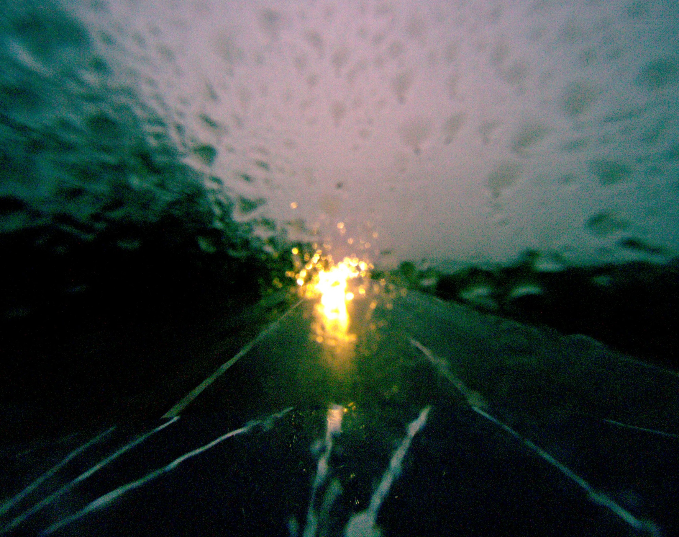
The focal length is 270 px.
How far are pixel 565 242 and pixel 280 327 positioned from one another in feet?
23.8

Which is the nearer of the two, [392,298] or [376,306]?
[376,306]

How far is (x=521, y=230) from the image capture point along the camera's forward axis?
2.12 metres

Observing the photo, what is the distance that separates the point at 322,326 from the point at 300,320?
117cm

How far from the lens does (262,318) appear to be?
10387 millimetres

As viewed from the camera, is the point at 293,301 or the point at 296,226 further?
the point at 296,226

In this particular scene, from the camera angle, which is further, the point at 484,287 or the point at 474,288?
the point at 484,287

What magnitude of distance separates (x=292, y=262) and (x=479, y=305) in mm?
34364

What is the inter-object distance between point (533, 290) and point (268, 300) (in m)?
21.6

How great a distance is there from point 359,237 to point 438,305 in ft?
33.6

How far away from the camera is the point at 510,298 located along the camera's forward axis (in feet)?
61.0

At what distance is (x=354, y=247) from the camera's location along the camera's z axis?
2.69 meters

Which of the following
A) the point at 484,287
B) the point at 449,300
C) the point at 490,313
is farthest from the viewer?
the point at 484,287

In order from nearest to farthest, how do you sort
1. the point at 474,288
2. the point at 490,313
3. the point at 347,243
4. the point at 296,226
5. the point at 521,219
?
the point at 521,219
the point at 347,243
the point at 490,313
the point at 474,288
the point at 296,226

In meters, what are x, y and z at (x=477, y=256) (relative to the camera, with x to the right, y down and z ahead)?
(1.19, -0.10, 2.35)

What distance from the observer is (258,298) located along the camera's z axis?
18.2 m

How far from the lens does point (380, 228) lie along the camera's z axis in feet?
8.44

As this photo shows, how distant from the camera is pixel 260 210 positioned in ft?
108

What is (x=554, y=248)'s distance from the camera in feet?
7.00

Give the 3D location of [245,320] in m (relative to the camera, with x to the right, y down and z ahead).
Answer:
(-3.65, 1.99, 10.29)

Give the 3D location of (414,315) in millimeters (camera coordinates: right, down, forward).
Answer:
(2602, 1636, 9437)

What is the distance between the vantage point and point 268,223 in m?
33.8

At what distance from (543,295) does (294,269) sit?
32730 millimetres
